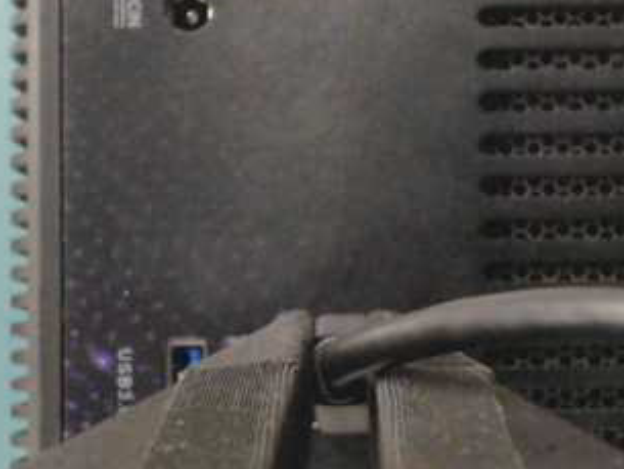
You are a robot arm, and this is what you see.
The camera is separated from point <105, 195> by 19.8 cm.
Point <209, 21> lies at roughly 20.0 cm from the camera.
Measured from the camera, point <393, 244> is 19.7 cm away.
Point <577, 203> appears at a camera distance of 19.8 cm.
